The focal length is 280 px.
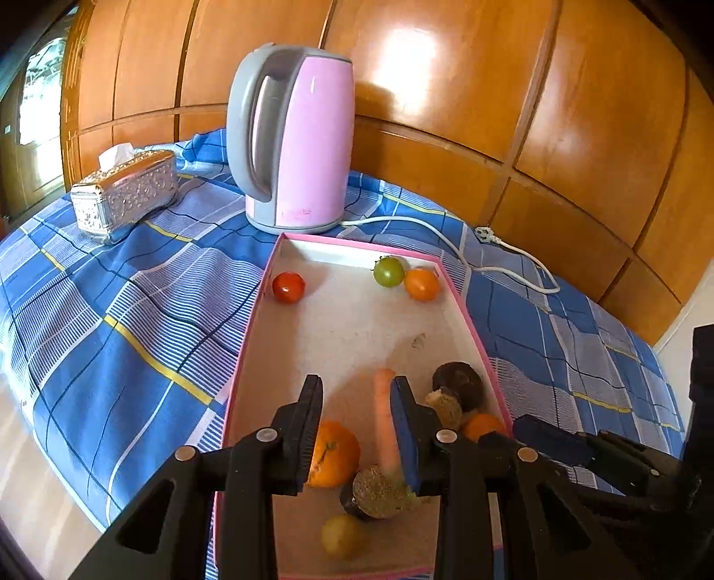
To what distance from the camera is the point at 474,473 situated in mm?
61

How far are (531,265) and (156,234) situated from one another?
629mm

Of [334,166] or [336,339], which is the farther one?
[334,166]

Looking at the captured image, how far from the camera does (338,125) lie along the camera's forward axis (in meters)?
0.271

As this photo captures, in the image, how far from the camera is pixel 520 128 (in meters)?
0.342

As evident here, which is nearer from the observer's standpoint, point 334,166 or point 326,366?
point 326,366

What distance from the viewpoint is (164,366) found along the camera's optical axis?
6.68 inches

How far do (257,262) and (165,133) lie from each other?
60.9cm

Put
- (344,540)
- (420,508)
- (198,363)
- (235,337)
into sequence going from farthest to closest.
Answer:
(235,337) → (198,363) → (420,508) → (344,540)

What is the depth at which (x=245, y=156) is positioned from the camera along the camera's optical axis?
0.736 ft

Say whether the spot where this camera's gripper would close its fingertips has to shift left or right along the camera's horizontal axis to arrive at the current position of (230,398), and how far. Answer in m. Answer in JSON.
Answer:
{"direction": "left", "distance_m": 0.070}

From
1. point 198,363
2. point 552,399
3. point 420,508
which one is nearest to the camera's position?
point 420,508

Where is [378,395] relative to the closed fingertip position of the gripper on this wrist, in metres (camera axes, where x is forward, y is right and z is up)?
(0.055, 0.017, -0.024)

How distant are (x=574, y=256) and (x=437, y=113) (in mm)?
409

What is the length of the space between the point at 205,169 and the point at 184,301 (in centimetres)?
42.4

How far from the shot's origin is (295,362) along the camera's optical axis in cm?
20.5

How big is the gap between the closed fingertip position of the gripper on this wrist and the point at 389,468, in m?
0.056

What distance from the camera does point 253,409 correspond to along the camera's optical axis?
6.43 inches

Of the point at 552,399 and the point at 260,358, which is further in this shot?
the point at 552,399

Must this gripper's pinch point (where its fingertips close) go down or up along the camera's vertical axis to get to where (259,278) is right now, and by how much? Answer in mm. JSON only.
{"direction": "up", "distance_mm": 68}

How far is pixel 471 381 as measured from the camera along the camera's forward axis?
0.197m

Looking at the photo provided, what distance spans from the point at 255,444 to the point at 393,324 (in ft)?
0.656

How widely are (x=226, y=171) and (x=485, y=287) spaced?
0.535 meters

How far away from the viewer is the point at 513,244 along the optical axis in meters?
0.484

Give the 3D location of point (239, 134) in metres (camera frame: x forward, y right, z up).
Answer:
(0.205, -0.109, 0.168)

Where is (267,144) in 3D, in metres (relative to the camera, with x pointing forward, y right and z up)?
(0.254, -0.097, 0.185)

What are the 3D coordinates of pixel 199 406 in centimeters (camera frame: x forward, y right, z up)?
(15.7, -10.5, -6.5)
